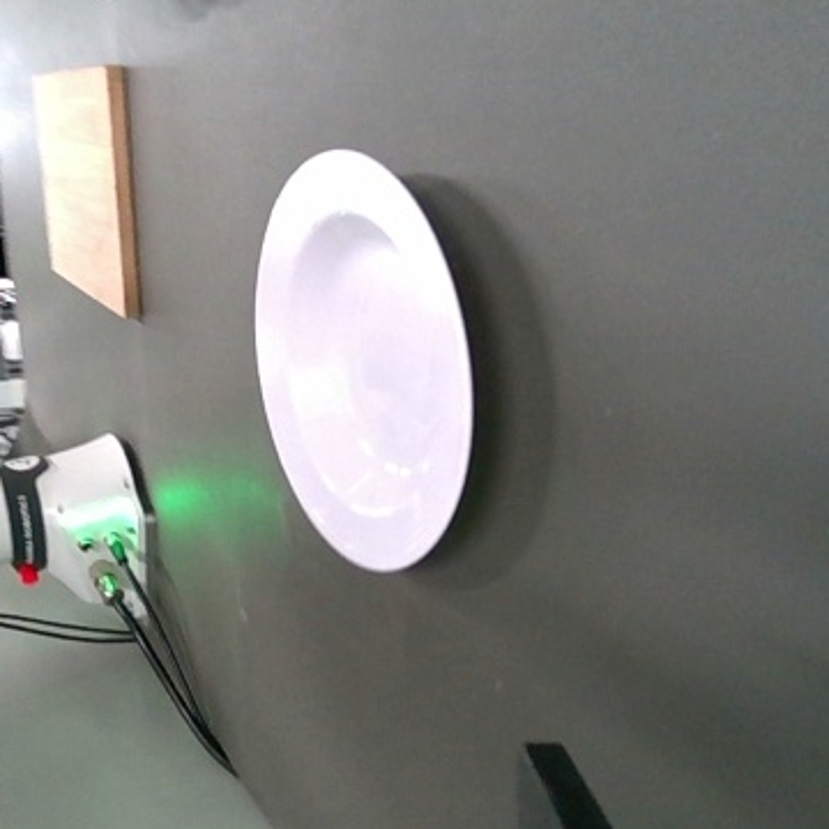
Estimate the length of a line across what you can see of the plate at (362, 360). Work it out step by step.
Real size ≈ 21.5 cm
Edge pixels: (337, 150), (390, 572)
Apparent size = √((390 - 337)² + (572 - 150)²) = 425 px
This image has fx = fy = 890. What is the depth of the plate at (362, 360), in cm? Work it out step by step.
Distance = focal length · real size / apparent size = 890 · 21.5 / 425 = 45.0 cm
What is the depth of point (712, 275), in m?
0.301
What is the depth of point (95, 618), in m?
1.114
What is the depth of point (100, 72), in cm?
83.6
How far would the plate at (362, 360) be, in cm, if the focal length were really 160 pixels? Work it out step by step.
Distance = focal length · real size / apparent size = 160 · 21.5 / 425 = 8.1 cm
